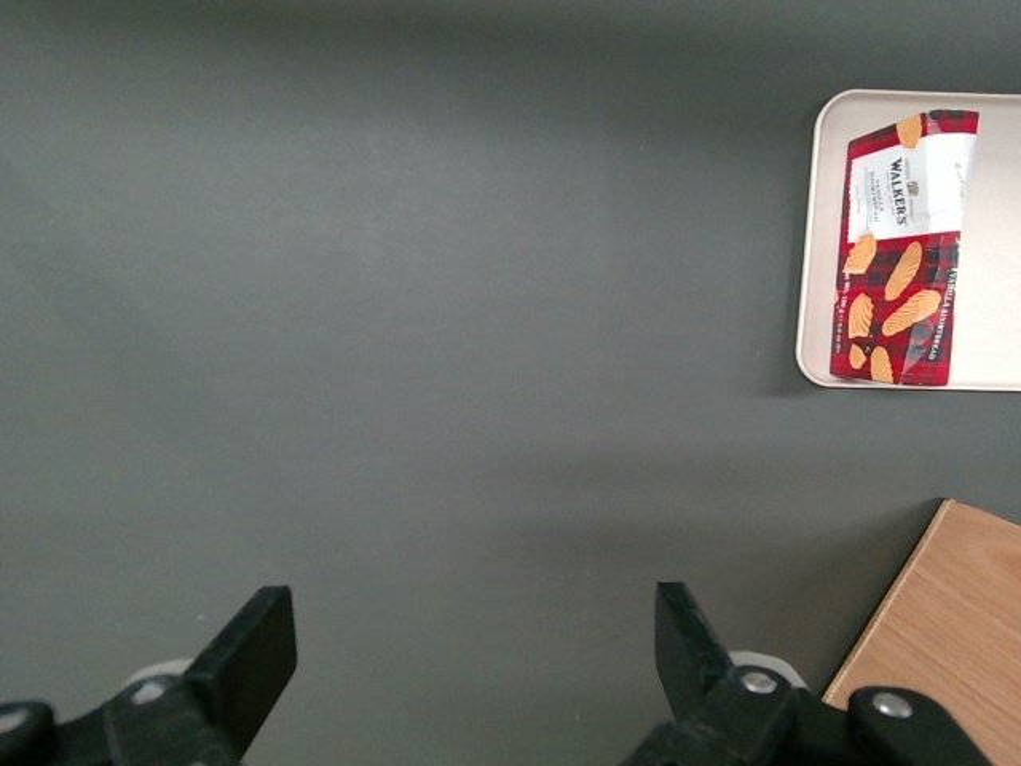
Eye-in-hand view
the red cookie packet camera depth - 49.1 centimetres
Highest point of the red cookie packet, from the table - 10.8 centimetres
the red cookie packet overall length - 20.7 centimetres
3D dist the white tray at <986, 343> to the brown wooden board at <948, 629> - 26.7 centimetres
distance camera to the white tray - 58.5 centimetres
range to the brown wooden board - 53.4 centimetres
